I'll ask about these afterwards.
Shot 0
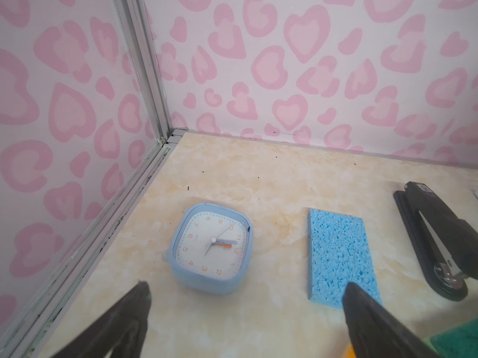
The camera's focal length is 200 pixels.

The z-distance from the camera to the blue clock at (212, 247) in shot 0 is 9.2 inches.
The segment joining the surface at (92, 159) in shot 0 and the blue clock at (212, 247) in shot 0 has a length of 9.9 inches.
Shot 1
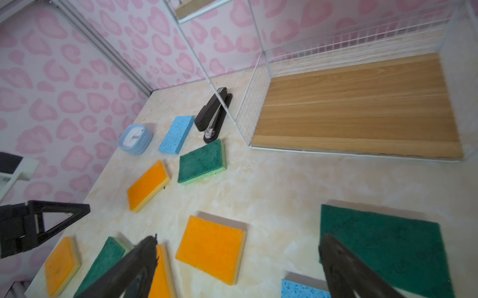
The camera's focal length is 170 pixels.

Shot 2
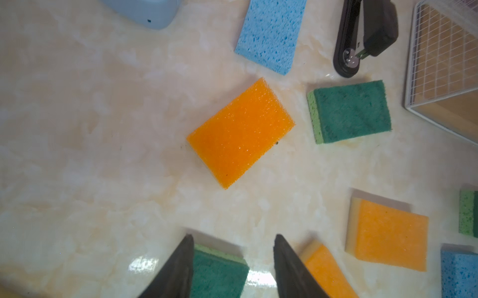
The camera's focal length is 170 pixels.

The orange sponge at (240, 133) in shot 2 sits 7.5 inches from the camera.
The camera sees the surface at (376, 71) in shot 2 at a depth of 10.7 inches.
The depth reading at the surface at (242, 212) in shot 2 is 7.9 inches.
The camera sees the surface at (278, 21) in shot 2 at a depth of 8.7 inches.
